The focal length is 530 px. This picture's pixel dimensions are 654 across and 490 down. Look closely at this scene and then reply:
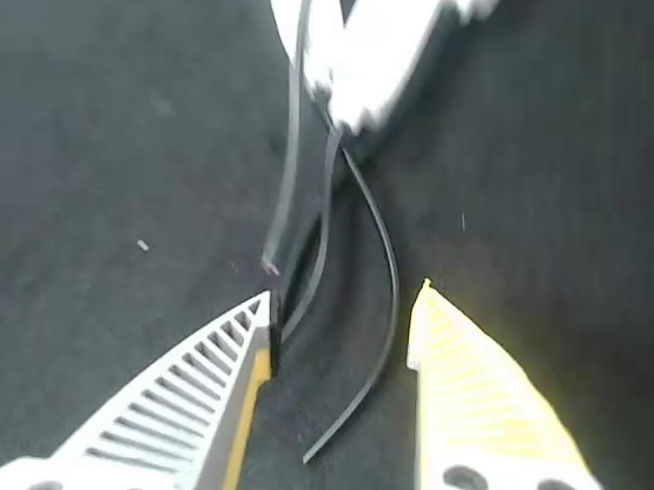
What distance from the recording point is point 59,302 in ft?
0.634

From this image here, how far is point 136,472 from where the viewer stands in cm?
7.5

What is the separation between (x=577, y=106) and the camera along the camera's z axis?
6.80 inches

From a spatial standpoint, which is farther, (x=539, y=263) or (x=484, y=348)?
(x=539, y=263)

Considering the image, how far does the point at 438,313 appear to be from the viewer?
0.120 meters

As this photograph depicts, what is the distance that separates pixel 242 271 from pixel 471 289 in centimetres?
7.5

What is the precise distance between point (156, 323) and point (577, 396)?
13.3 cm

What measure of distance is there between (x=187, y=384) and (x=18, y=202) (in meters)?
0.154

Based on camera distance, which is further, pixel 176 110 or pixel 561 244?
pixel 176 110

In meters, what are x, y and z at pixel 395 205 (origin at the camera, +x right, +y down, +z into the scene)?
(0.022, -0.013, 0.177)

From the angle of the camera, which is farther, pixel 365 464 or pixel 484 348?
pixel 365 464

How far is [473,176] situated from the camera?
0.572 feet

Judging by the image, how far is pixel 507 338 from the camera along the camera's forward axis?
0.531 ft

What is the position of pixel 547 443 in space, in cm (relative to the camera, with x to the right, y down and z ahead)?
(3.3, 3.0, 8.3)

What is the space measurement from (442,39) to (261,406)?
13.8 centimetres

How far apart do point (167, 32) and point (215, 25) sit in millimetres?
20

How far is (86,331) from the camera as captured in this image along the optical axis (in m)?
0.188

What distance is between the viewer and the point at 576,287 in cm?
16.1

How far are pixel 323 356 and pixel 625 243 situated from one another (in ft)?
0.313

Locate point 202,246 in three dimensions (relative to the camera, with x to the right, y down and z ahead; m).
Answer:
(-0.044, 0.001, 0.187)

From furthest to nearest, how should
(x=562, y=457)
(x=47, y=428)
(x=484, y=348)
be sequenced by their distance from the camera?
1. (x=47, y=428)
2. (x=484, y=348)
3. (x=562, y=457)

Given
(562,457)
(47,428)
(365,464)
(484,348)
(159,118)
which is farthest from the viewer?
(159,118)

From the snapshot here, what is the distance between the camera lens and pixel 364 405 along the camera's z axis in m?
0.165
